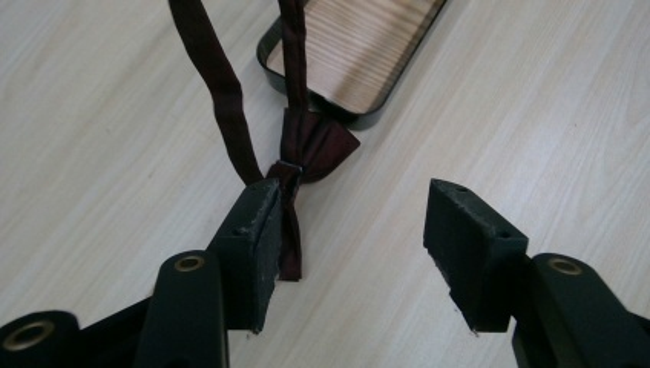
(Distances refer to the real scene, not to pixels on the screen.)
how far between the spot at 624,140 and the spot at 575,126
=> 3.4 cm
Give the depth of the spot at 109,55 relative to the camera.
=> 27.0 cm
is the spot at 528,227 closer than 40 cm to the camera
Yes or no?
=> yes
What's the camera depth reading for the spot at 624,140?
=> 23.7 cm
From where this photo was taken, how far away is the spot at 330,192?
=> 23.8 cm
